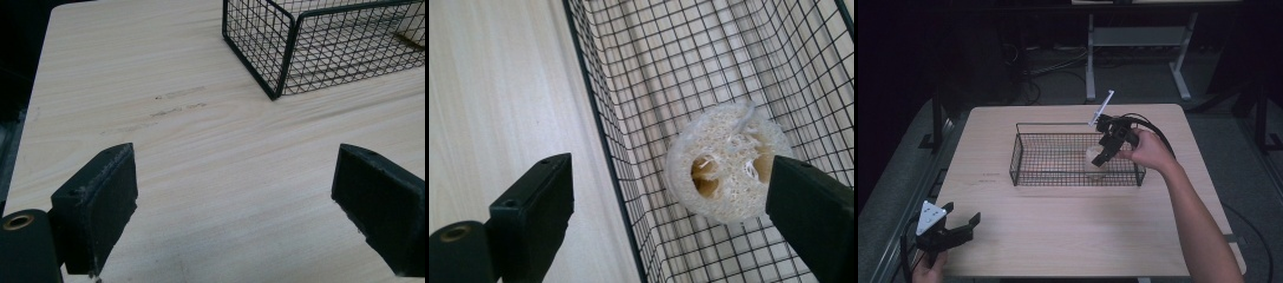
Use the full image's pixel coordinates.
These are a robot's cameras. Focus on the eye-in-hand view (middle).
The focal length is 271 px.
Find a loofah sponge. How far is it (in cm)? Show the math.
Location: (725, 164)
Edges: (699, 214), (753, 106)
Span in the image = sqrt((753 - 699)^2 + (214 - 106)^2) = 121 px
True span: about 6.1 cm
Distance = focal length * true span / span in the image = 271 * 6.1 / 121 = 13.7 cm
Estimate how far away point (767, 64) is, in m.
0.22
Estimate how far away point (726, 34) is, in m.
0.23
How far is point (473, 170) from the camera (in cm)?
24.1
